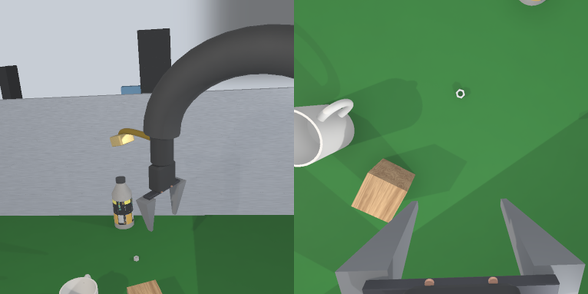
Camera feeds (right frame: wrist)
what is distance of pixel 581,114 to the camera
30.1 centimetres

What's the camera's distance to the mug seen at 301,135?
32.0 centimetres

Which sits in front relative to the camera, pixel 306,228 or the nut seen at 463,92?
the nut seen at 463,92

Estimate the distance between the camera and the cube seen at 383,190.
29.1 centimetres

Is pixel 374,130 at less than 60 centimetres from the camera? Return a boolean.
true

